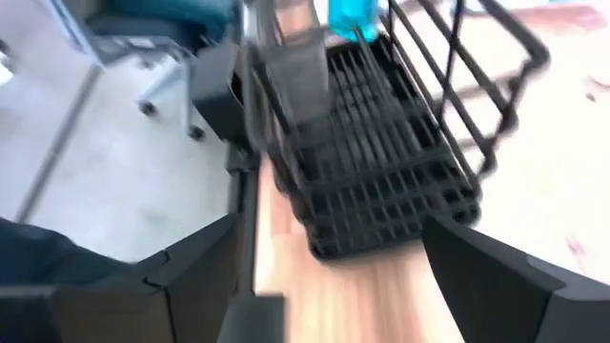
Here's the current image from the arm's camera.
1. What's the distance from my viewpoint to the spot at pixel (119, 202) in m?
about 1.32 m
2. What's the distance from my viewpoint to the spot at pixel (98, 104) in m?
about 1.72 m
3. What's the distance from my viewpoint to the spot at pixel (477, 190) in m?
about 0.16 m
4. What's the distance from my viewpoint to the spot at pixel (96, 250) in m?
about 1.22 m
5. What's the distance from my viewpoint to the spot at pixel (562, 283) in m?
about 0.06 m
6. What's the distance from my viewpoint to the spot at pixel (14, 36) in m?
about 2.45 m
7. Please tell me the depth of the spot at pixel (125, 70) as seen from the camera. Report lengths in m.
about 1.83 m
8. how far away is the spot at pixel (125, 70) from the spot at pixel (477, 190)
Report lengths in m.
about 2.12 m
